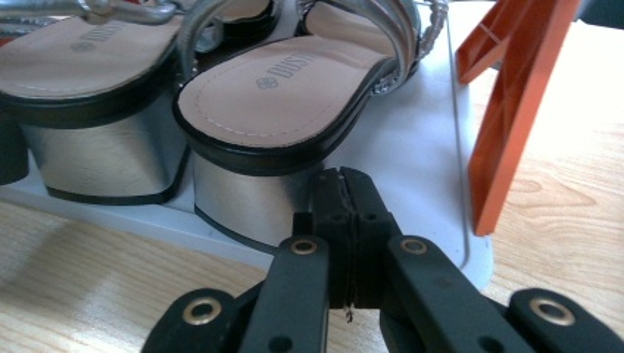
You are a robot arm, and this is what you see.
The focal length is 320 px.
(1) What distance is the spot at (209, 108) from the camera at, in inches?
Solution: Around 3.6 inches
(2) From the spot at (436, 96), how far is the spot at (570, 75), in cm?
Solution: Around 12.3 centimeters
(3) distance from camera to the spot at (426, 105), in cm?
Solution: Around 18.5 centimeters
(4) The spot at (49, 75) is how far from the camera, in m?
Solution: Around 0.096 meters
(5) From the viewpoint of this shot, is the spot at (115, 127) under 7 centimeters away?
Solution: No
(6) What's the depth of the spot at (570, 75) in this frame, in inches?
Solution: Around 9.1 inches
